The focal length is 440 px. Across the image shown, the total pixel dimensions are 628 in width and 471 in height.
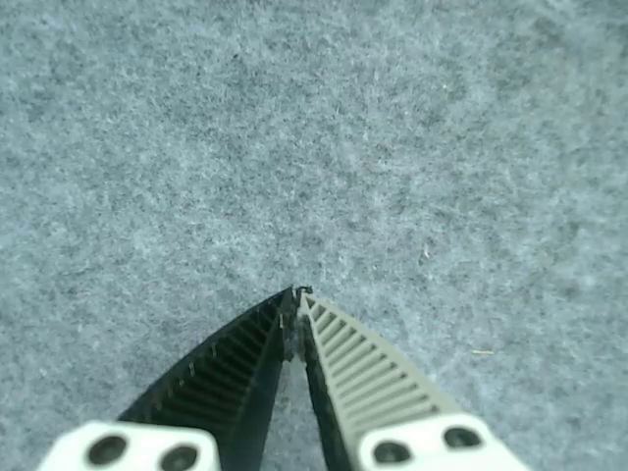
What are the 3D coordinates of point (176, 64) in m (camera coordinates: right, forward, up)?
(-0.039, 0.125, 0.048)

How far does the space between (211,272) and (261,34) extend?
68 millimetres

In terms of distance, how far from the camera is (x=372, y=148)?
0.404 ft

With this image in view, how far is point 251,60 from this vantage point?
123 mm

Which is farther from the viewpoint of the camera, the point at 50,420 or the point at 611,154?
the point at 50,420

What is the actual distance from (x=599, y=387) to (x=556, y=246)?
0.044 meters

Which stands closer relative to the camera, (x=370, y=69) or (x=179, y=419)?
(x=179, y=419)

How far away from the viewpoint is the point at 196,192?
0.129m

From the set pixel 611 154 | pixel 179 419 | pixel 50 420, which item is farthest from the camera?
pixel 50 420

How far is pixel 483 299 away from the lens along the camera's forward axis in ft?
0.410

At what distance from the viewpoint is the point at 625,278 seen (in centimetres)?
12.3

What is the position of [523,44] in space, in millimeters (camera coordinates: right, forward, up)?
(55, 117, 50)

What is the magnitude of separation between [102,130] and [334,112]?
0.067 metres

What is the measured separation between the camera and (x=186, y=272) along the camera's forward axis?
0.131m

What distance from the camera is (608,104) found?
11.6 cm

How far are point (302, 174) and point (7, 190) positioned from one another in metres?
0.089

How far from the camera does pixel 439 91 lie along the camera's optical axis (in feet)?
0.394

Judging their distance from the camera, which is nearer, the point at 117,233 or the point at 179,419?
the point at 179,419

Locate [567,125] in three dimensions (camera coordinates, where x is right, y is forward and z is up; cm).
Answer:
(6.7, 11.8, 2.9)

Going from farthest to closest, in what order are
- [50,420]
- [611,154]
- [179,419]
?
[50,420] → [611,154] → [179,419]

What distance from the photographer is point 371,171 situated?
0.124 meters
